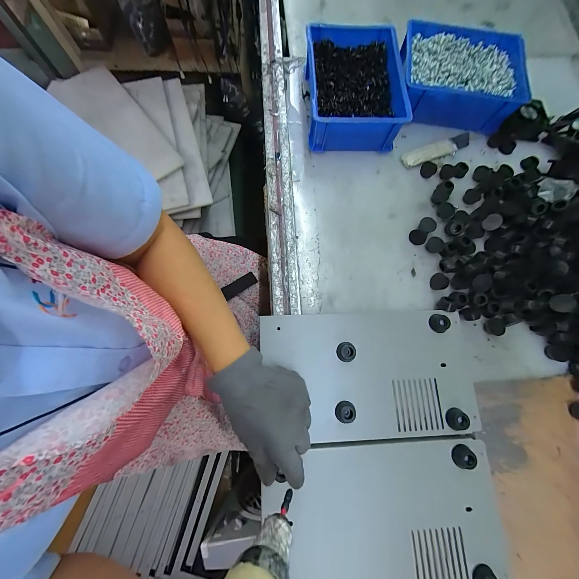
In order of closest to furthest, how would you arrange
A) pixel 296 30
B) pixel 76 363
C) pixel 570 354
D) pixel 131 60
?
pixel 76 363 < pixel 570 354 < pixel 296 30 < pixel 131 60

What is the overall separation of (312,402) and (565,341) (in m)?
0.343

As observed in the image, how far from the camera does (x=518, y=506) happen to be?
30.1 cm

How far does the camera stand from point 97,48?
37.45 inches

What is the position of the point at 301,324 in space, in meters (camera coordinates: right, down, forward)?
(0.016, 0.047, 0.331)

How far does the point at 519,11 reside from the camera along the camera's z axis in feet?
1.824

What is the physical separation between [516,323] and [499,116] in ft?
1.127

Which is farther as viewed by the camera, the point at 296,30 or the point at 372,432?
the point at 296,30

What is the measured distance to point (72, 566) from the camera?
21.7cm

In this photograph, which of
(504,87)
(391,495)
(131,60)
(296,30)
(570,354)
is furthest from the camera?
(131,60)

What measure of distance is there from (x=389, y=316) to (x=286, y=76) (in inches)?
18.25

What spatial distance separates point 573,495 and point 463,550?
0.158 m

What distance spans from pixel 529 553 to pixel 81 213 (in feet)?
1.900

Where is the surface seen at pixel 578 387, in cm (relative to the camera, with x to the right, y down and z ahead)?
(38.6, 13.1, 33.2)

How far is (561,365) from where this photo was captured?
34.0 centimetres

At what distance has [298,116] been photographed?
1.420ft

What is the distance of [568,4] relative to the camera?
0.517 meters

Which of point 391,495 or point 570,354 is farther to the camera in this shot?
point 570,354

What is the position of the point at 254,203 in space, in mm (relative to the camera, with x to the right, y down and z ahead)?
(-195, -482, 1396)

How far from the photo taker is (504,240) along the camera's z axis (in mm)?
371

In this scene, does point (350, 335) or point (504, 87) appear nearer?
point (350, 335)

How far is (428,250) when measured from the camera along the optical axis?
38.1 centimetres

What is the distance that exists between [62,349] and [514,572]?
51.6 cm
